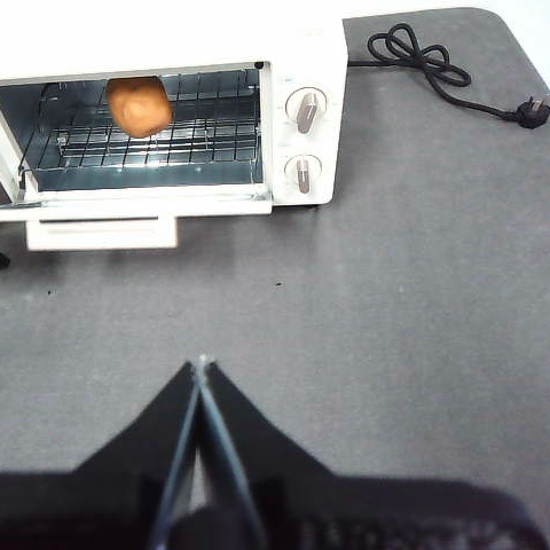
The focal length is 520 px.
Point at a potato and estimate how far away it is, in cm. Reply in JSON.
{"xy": [140, 108], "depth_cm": 49.1}
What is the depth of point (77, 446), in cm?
45.5
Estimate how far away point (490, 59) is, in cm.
73.3
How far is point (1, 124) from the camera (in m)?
0.506
